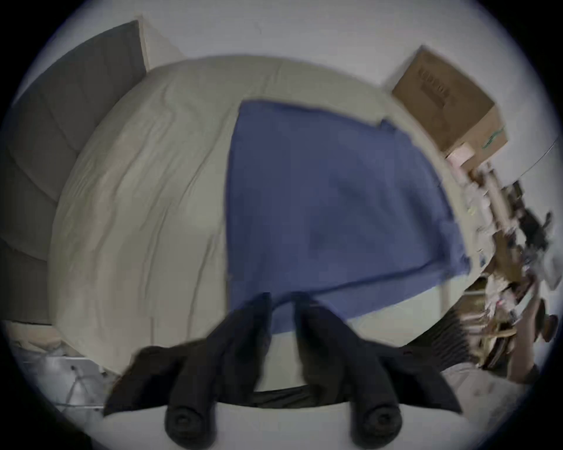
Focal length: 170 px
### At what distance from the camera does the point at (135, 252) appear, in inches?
6.8 in

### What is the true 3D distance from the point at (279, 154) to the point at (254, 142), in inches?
2.0 in

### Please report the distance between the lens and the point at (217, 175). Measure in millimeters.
232 mm

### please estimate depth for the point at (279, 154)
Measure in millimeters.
261 mm

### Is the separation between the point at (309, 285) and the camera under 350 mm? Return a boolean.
true

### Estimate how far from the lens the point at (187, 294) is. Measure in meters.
0.173 m

